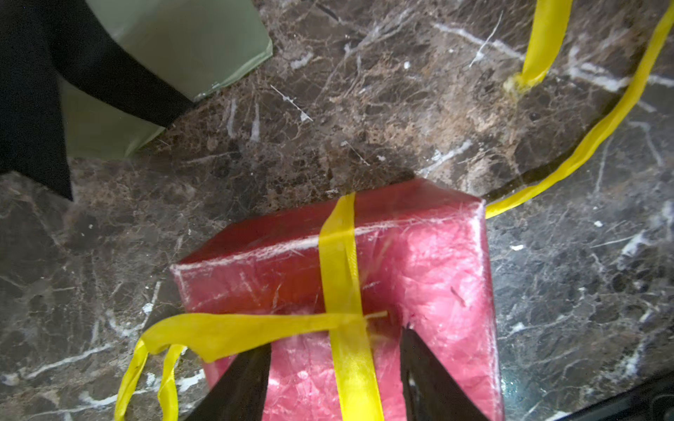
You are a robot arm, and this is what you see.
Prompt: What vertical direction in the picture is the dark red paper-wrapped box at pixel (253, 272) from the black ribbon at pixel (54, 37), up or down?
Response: down

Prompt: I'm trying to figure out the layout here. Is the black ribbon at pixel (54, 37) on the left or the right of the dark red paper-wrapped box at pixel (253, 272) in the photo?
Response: left

